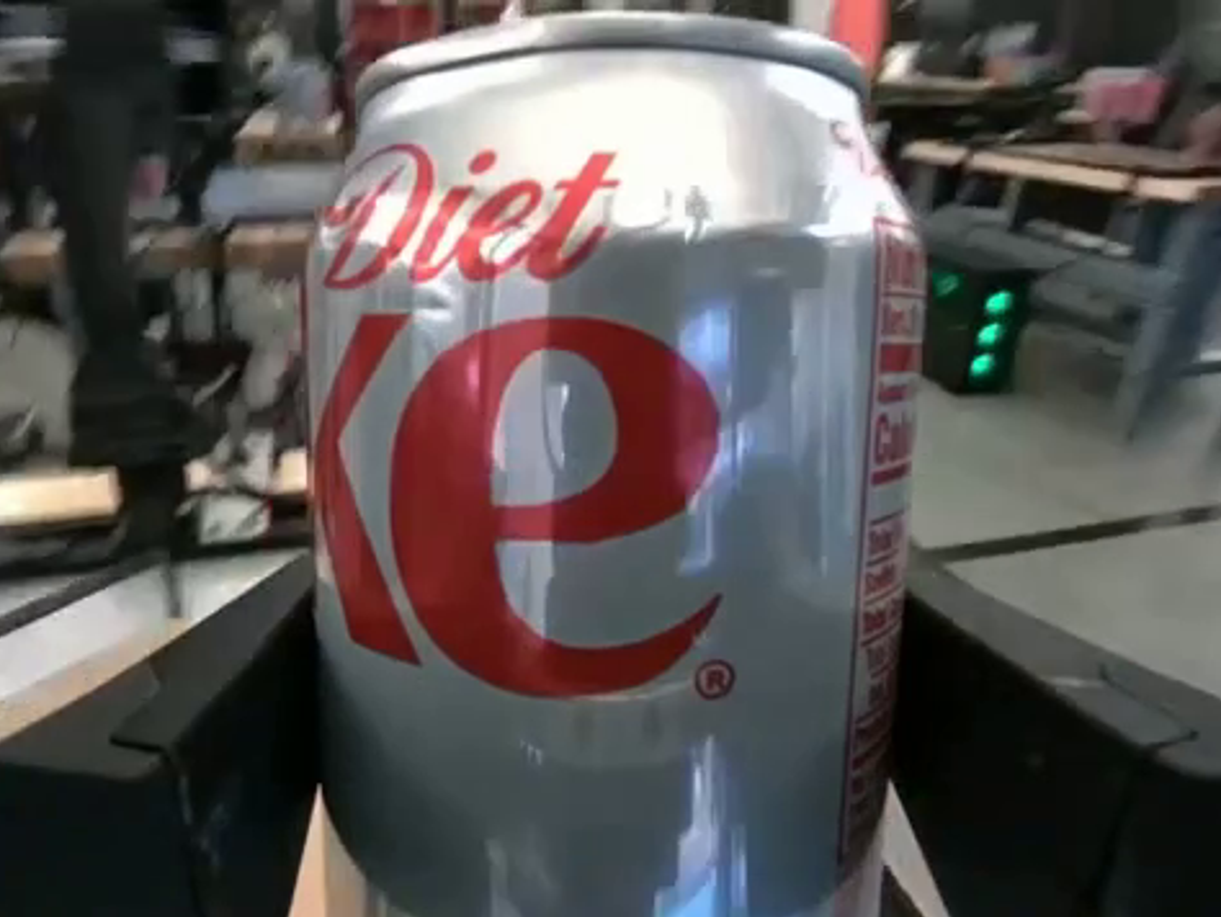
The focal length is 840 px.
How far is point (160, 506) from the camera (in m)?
0.654
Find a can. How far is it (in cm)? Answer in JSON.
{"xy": [614, 307], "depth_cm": 6.8}
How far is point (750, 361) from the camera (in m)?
0.068
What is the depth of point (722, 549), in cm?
7.0
